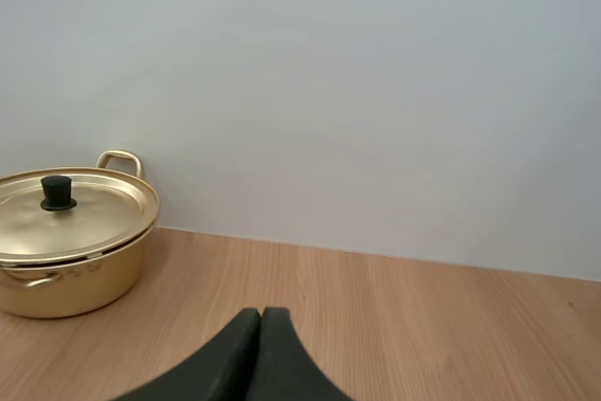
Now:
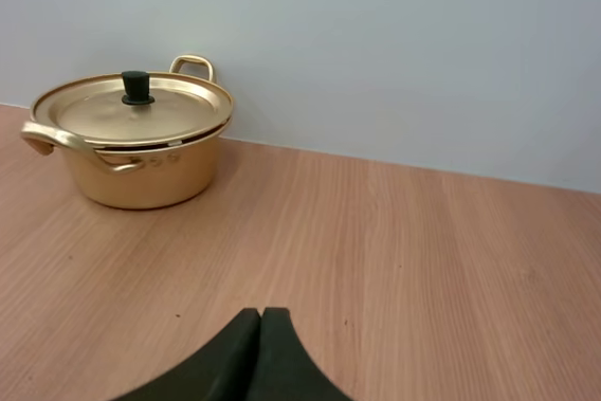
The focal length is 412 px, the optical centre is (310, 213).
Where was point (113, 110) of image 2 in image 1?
[30, 217]
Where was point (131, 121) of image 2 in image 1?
[49, 229]
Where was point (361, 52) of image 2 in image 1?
[286, 149]
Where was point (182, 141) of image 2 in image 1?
[102, 252]
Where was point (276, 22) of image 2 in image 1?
[204, 122]
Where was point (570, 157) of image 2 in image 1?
[482, 239]
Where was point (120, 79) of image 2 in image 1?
[40, 181]
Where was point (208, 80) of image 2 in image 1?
[136, 176]
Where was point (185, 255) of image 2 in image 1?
[104, 371]
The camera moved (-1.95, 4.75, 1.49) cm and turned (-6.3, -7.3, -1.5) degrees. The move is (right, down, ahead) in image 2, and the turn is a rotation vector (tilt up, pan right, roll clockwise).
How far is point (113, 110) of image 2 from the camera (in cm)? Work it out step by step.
Match in image 1: (30, 217)
Lens distortion: small
With the camera's turn undone = (30, 217) rotated by (6.3, 7.3, 1.5) degrees = (100, 167)
Parallax in y = 167 - 110 = 57 px
Pixels from centre = 167 - 213 = -46 px
Depth = (focal length * move down - pixels from centre * move ahead) / parallax = (412 * 4.75 - (-46) * 1.49) / 57 = (1957 - (-68.54)) / 57 = 2025.54 / 57 = 35.5 cm
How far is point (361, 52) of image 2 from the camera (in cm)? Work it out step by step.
Match in image 1: (286, 149)
Lens distortion: small
With the camera's turn undone = (286, 149) rotated by (6.3, 7.3, 1.5) degrees = (341, 102)
Parallax in y = 102 - 52 = 50 px
Pixels from centre = 102 - 213 = -111 px
Depth = (focal length * move down - pixels from centre * move ahead) / parallax = (412 * 4.75 - (-111) * 1.49) / 50 = (1957 - (-165.39)) / 50 = 2122.39 / 50 = 42.4 cm
